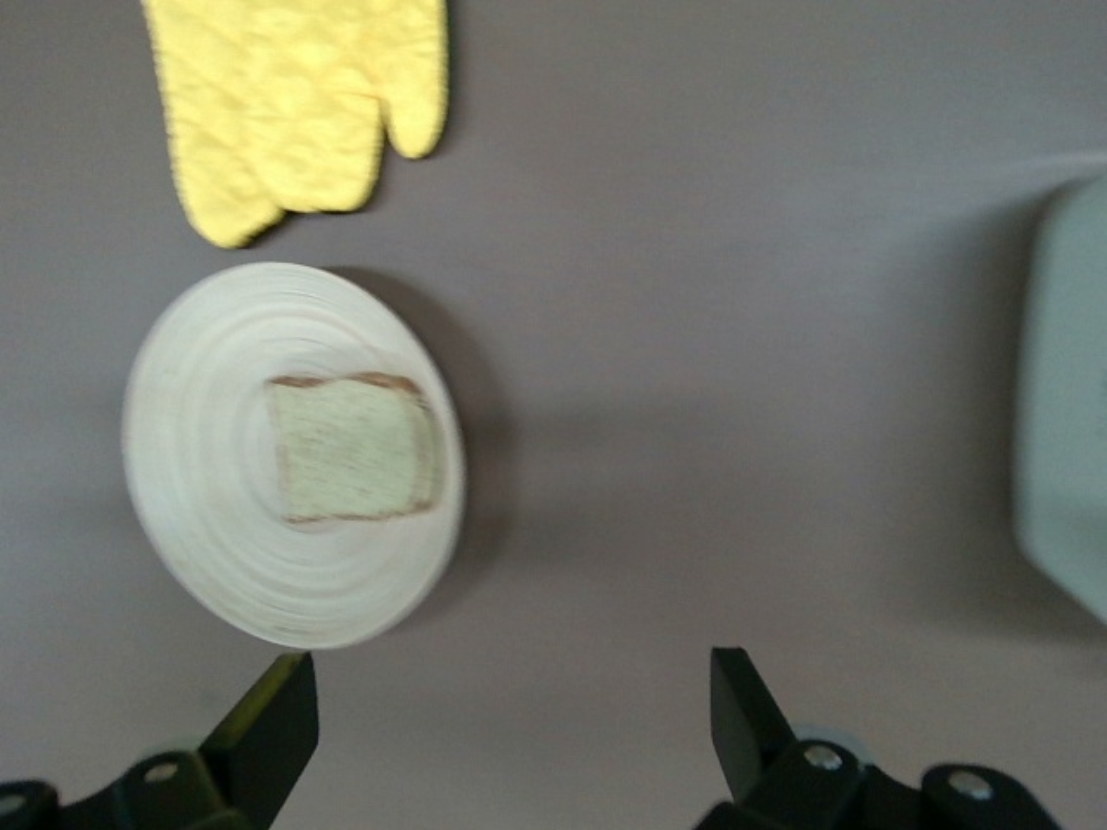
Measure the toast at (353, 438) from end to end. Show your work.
Physical size ~ 11.1 cm
Edges: (351, 378), (357, 519)
Size in the image = sqrt((357 - 351)**2 + (519 - 378)**2) = 141 px
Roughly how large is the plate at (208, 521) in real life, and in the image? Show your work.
Physical size ~ 30.2 cm
Edges: (185, 293), (402, 618)
Size in the image = sqrt((402 - 185)**2 + (618 - 293)**2) = 391 px
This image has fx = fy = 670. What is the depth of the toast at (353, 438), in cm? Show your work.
Distance from the camera = focal length * physical size / size in the image = 670 * 11.1 / 141 = 52.7 cm
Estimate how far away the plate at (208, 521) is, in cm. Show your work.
Distance from the camera = focal length * physical size / size in the image = 670 * 30.2 / 391 = 51.7 cm
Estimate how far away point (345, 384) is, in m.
0.508
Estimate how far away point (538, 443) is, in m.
0.501
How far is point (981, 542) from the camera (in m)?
0.426
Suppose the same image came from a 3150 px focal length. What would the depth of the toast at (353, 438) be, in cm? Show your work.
Distance from the camera = focal length * physical size / size in the image = 3150 * 11.1 / 141 = 248.0 cm
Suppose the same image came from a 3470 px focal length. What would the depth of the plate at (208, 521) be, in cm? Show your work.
Distance from the camera = focal length * physical size / size in the image = 3470 * 30.2 / 391 = 268.0 cm
